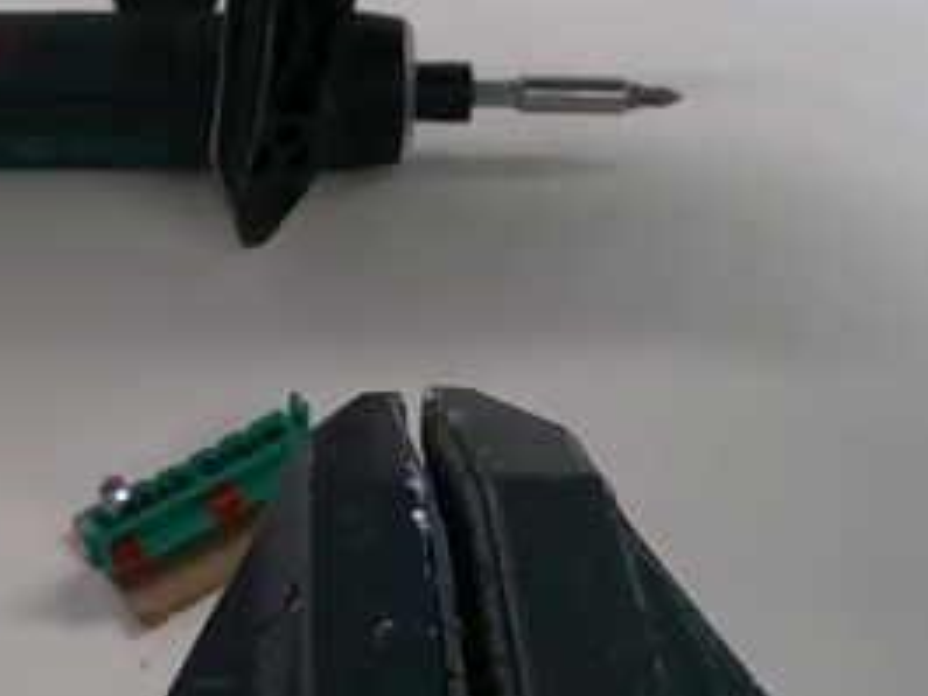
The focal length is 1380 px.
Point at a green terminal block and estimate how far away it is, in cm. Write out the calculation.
Location: (145, 522)
Endpoints: (85, 555), (309, 424)
Apparent size = √((309 - 85)² + (555 - 424)²) = 259 px
Real size ≈ 5.0 cm
Distance = focal length × real size / apparent size = 1380 × 5.0 / 259 = 26.6 cm
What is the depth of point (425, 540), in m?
0.073
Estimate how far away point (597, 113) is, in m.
0.360
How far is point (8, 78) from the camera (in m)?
0.331
